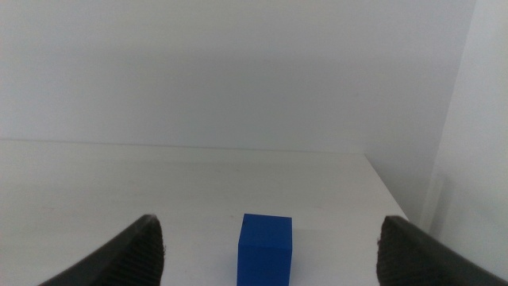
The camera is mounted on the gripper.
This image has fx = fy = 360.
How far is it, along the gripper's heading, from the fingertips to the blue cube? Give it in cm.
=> 17.8
